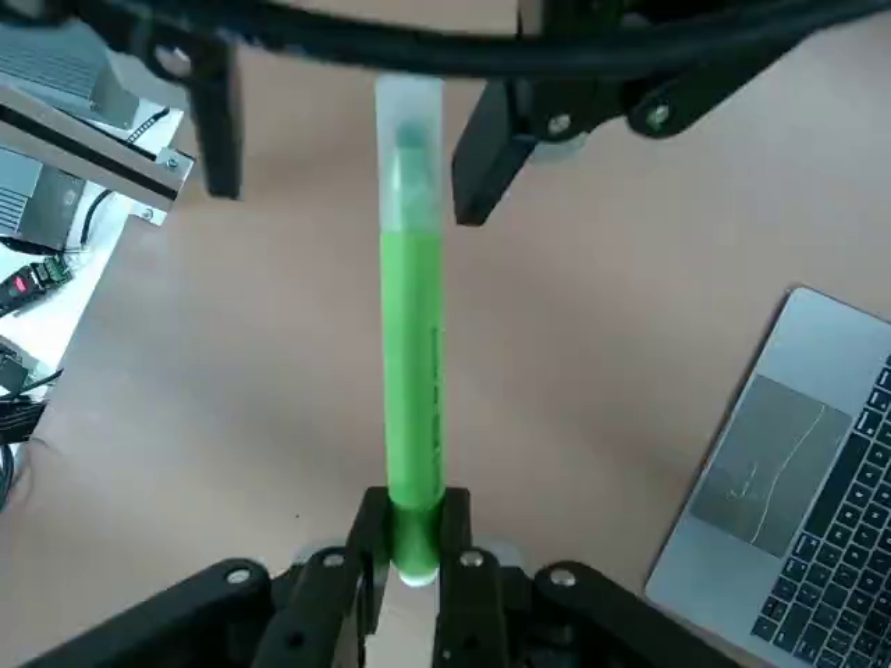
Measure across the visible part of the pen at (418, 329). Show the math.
True size ≈ 1.4 cm
Edges: (381, 329), (440, 329)
Size in the image = 440 − 381 = 59 px
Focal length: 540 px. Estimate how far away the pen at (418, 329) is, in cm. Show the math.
Distance from the camera = focal length × true size / size in the image = 540 × 1.4 / 59 = 12.8 cm
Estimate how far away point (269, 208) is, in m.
0.54
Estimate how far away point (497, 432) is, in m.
0.50
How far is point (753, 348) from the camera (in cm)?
47.3
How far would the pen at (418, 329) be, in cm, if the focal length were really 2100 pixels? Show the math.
Distance from the camera = focal length × true size / size in the image = 2100 × 1.4 / 59 = 49.8 cm
